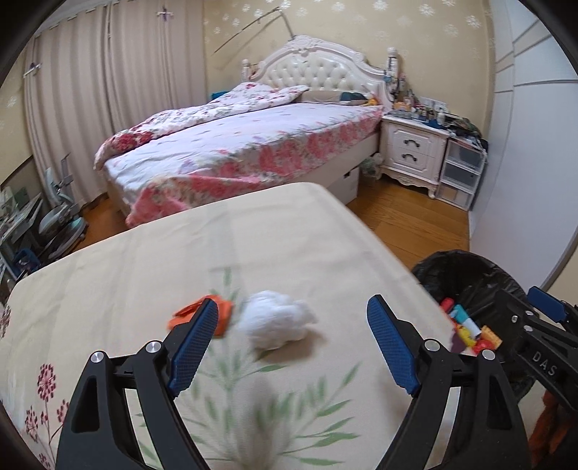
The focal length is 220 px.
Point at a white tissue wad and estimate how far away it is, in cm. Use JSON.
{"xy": [271, 320], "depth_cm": 13.8}
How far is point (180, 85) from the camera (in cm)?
205.7
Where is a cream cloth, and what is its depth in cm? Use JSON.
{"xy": [322, 400], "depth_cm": 12.1}
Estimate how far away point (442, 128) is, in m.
1.210
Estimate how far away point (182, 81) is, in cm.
205.1
